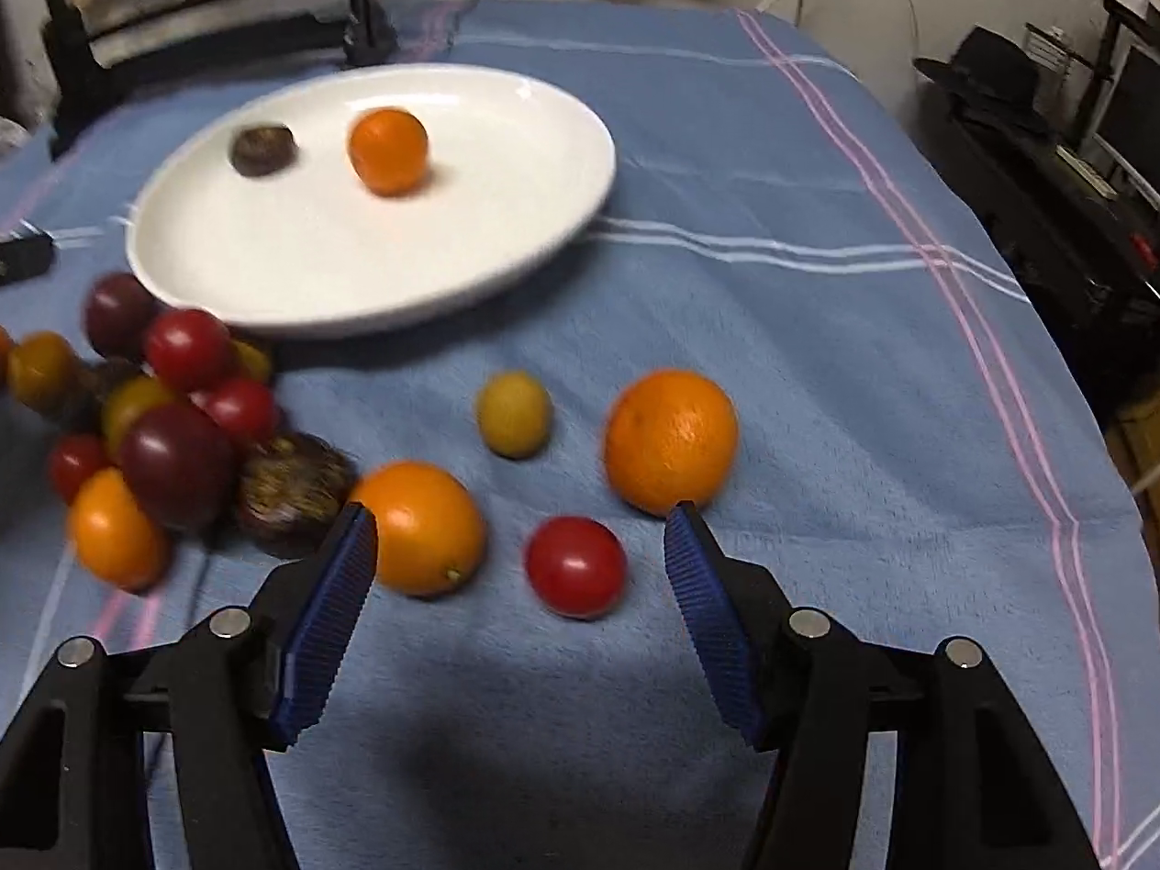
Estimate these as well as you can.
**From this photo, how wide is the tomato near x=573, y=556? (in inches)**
1.1 in

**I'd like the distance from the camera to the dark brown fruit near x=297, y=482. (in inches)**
6.3 in

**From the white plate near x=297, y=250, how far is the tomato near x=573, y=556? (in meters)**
0.200 m

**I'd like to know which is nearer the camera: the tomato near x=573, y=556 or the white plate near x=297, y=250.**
the tomato

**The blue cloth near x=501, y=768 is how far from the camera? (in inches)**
4.8 in

